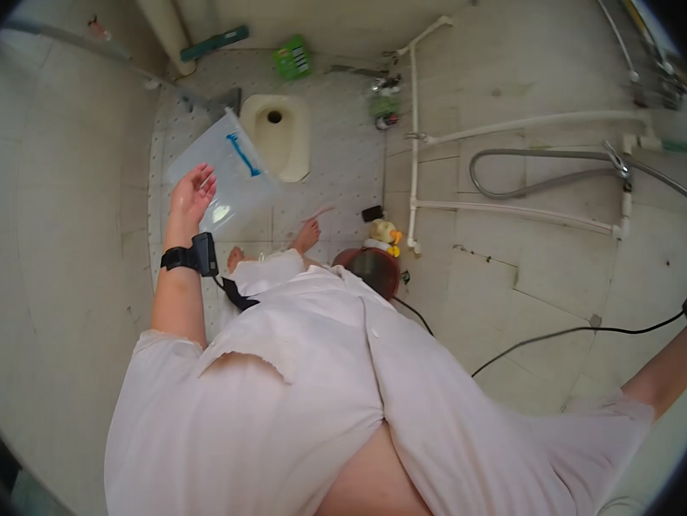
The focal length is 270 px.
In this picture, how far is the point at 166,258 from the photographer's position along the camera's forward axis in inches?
14.17

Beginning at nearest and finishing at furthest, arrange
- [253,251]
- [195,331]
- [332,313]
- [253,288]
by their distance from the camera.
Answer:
[332,313]
[195,331]
[253,288]
[253,251]

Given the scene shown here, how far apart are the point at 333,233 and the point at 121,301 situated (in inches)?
43.47

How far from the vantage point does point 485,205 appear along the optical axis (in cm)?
74.9

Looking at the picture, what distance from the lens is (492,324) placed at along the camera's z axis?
27.82 inches

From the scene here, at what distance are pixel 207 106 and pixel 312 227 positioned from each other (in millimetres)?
806

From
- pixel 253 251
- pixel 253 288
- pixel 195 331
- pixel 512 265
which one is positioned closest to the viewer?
pixel 195 331

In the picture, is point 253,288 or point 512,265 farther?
point 512,265

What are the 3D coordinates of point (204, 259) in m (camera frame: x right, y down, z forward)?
(-0.218, 0.003, 0.377)

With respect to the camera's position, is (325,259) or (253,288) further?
(325,259)

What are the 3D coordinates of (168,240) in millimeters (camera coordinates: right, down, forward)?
(-303, -30, 386)

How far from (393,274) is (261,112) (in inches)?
45.09

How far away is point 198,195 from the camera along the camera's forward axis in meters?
0.486

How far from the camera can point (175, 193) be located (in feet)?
1.328

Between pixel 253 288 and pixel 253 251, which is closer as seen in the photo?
pixel 253 288

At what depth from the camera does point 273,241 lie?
1.319 metres

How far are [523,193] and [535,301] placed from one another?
0.302 metres

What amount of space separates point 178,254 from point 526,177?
849 millimetres

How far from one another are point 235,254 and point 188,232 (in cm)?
89.5

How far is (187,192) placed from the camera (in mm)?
416

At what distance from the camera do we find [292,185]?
4.246 feet

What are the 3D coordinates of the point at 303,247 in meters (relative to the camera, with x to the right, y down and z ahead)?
(-0.208, -0.056, 1.359)

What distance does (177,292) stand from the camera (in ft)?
1.091
